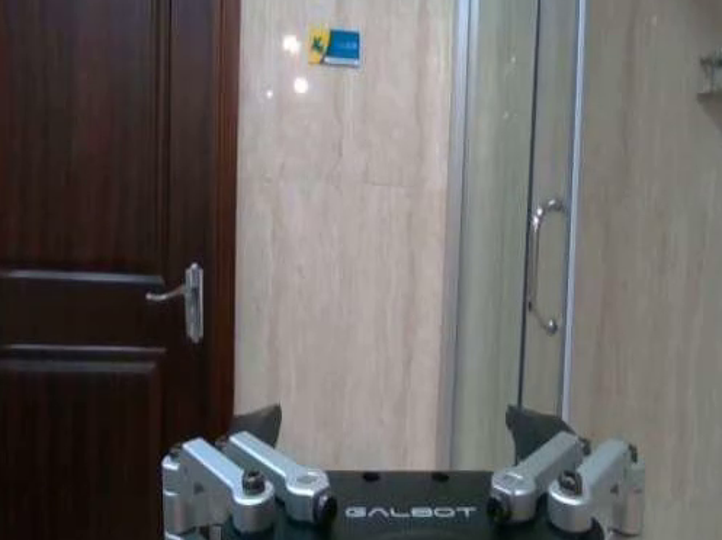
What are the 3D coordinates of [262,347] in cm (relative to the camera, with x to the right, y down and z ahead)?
(-23.5, 13.8, 113.2)

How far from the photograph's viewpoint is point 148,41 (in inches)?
45.69

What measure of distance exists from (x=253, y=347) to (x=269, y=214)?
0.795 ft

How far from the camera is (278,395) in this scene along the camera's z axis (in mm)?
1137

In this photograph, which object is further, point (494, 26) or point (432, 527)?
point (494, 26)

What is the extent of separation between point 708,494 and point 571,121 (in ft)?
3.494

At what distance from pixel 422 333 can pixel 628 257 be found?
0.578 metres

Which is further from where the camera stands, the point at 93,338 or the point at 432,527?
the point at 93,338

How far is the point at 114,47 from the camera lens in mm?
1153

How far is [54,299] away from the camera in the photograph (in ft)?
3.832

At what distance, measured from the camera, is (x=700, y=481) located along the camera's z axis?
1.275m

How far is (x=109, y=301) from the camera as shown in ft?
3.881

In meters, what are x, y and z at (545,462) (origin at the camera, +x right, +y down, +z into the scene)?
(0.055, 0.043, 0.139)

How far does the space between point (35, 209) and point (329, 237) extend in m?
0.719

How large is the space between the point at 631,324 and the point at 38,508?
1573 millimetres

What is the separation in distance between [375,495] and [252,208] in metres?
1.024

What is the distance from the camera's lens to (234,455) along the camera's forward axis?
149 mm

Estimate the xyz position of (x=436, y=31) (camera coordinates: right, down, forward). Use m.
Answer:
(0.187, -0.441, 1.140)

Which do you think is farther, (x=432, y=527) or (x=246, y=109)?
(x=246, y=109)

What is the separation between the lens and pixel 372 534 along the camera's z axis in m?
0.120

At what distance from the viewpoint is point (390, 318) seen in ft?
3.819
